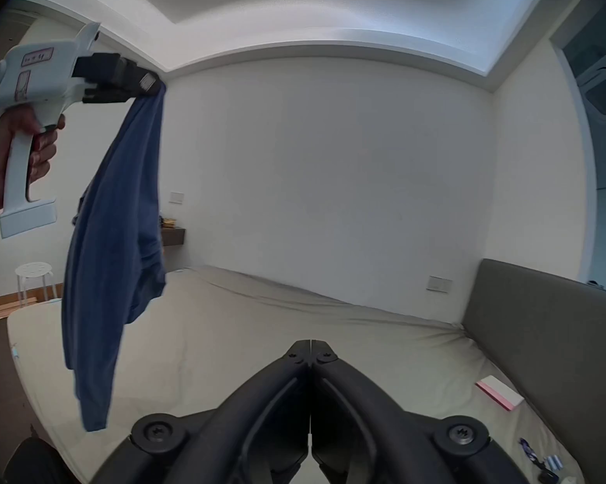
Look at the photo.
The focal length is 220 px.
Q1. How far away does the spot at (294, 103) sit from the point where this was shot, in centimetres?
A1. 147.0 cm

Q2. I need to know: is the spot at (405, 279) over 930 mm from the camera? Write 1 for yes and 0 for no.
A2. 1

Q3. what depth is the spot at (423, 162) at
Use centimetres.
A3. 127.4 cm

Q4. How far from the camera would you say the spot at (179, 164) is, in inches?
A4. 68.8 in

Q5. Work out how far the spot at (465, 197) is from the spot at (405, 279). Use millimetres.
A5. 713 mm

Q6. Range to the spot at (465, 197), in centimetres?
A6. 121.0 cm

